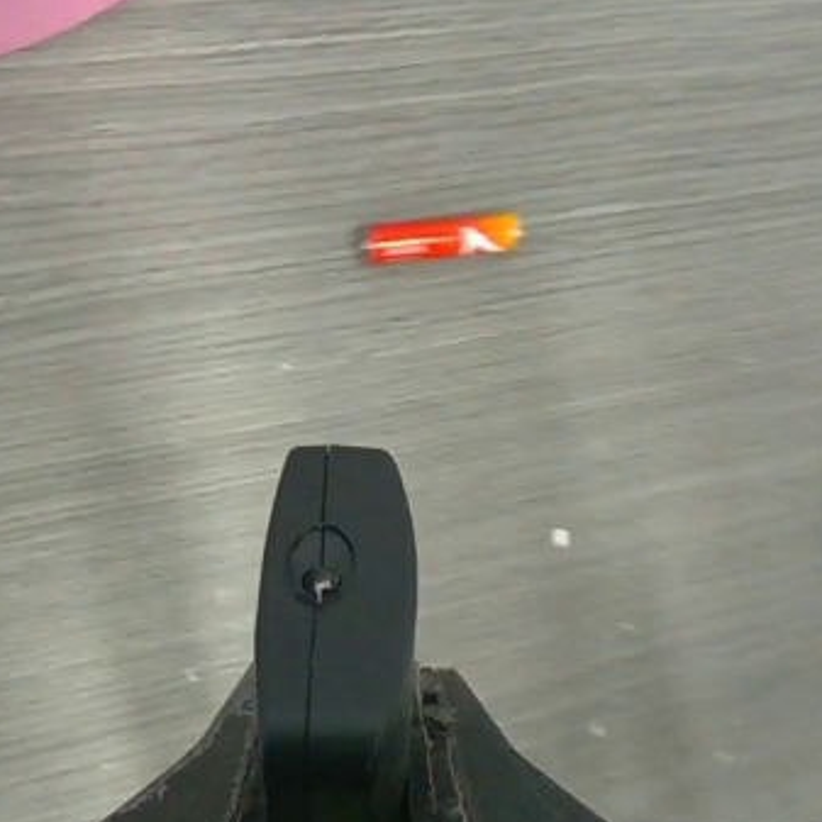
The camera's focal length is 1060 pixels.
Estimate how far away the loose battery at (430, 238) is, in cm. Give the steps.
Real size ≈ 4.4 cm
Endpoints: (361, 245), (519, 231)
Size in pixels = √((519 − 361)² + (245 − 231)²) = 159 px
Depth = focal length × real size ÷ size in pixels = 1060 × 4.4 ÷ 159 = 29.3 cm
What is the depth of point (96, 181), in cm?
25.7
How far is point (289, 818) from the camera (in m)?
0.090
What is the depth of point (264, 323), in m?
0.275
